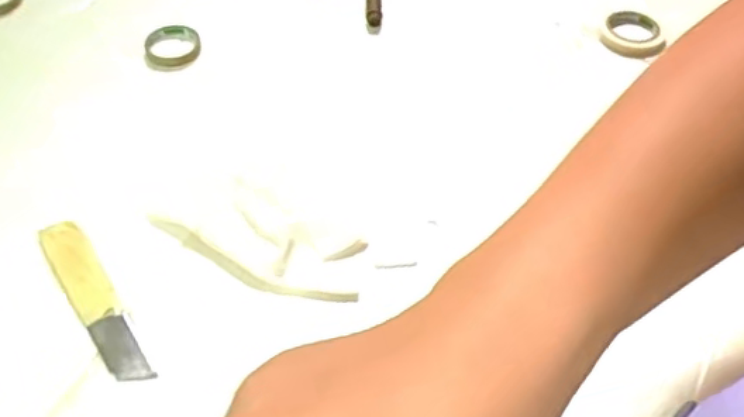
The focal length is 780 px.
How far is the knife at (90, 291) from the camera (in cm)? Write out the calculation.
Edges: (55, 224), (134, 381)
True size parallel to the image plane ≈ 8.3 cm
Apparent size = √((134 - 55)² + (381 - 224)²) = 176 px
Depth = focal length · true size / apparent size = 780 · 8.3 / 176 = 36.8 cm
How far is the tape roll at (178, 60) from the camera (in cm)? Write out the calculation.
Edges: (143, 46), (201, 46)
True size parallel to the image plane ≈ 3.6 cm
Apparent size = 201 - 143 = 58 px
Depth = focal length · true size / apparent size = 780 · 3.6 / 58 = 48.4 cm
